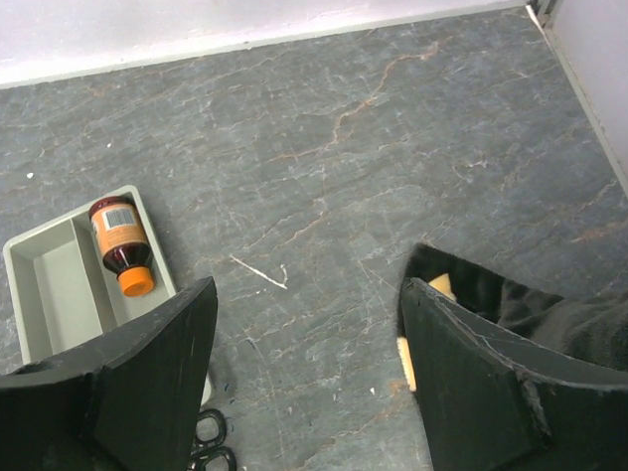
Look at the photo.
1. How far into the scene is the spot at pixel (549, 405), counting from the camera? (in inches) Roughly is fine.
2 in
2. how far away is the spot at pixel (293, 65) from the camera in this shot
[1] 21 in
[2] 13 in
1
3. What is the range offset of the spot at pixel (442, 47) behind the spot at pixel (243, 358)?
[1] 10 in
[2] 6 in
[3] 2 in
[4] 3 in
2
4. Using depth, how far is the spot at pixel (351, 190) from the spot at pixel (293, 65)?
[1] 8 in
[2] 4 in
1
5. Which of these is closer to the viewer: the spot at pixel (349, 332) or the spot at pixel (351, 190)?
[1] the spot at pixel (349, 332)
[2] the spot at pixel (351, 190)
1
6. Please give distance of the spot at pixel (228, 141) from the spot at pixel (349, 332).
[1] 10 in
[2] 5 in
[3] 2 in
[4] 21 in
1
7. Find the distance between the spot at pixel (228, 141) and the camera.
[1] 10 in
[2] 20 in
2
